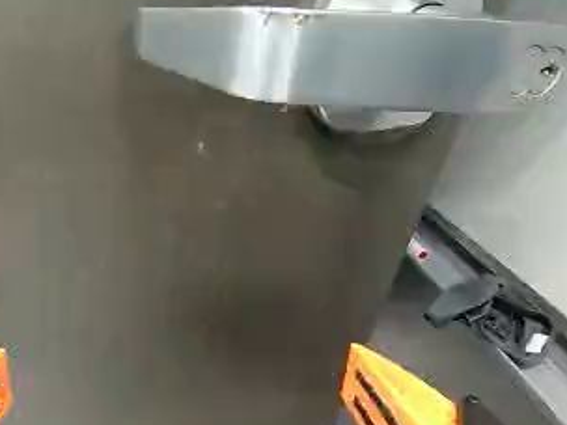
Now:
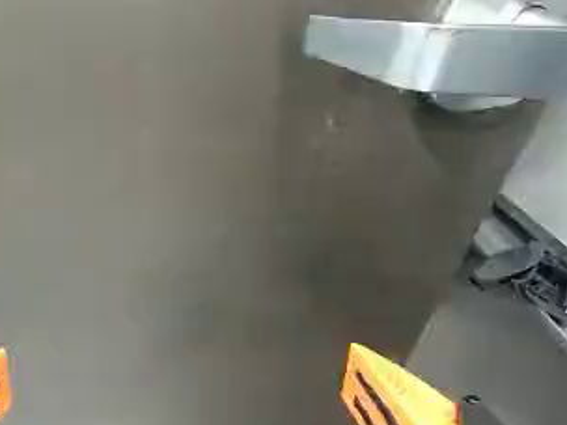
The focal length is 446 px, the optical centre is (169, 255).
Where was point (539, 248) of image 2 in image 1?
[494, 281]
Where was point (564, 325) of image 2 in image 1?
[523, 365]
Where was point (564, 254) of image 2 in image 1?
[519, 287]
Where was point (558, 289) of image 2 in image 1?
[515, 325]
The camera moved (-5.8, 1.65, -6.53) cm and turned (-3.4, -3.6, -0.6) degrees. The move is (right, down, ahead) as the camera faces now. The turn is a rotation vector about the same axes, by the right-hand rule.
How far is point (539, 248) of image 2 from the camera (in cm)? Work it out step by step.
In image 1: (494, 281)
Lens distortion: small
Without the rotation = (494, 281) rotated by (3.4, 3.6, 0.6) degrees = (538, 259)
Shift in y = 259 − 248 = 11 px
Pixels from centre = 259 − 255 = 4 px
Depth = (focal length × move down − pixels from centre × move ahead) / shift = (446 × 1.65 − 4 × (-6.53)) / 11 = (735.9 − (-26.12)) / 11 = 762.02 / 11 = 69.3 cm
